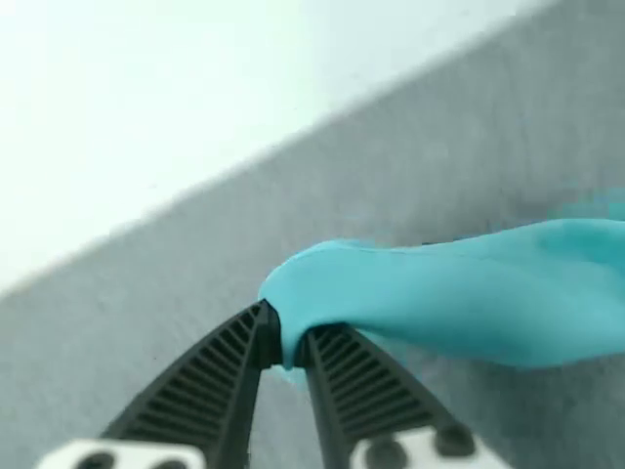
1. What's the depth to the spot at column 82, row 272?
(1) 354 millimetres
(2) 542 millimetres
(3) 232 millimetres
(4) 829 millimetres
(2)
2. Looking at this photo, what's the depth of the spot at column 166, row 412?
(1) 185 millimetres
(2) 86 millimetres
(2)
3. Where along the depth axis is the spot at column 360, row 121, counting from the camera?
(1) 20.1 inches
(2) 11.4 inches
(1)
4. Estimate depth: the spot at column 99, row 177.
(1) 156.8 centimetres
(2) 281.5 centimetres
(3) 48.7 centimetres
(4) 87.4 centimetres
(3)
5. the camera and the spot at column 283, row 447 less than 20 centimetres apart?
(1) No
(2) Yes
(1)
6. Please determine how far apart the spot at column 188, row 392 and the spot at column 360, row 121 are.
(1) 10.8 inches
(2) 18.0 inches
(2)
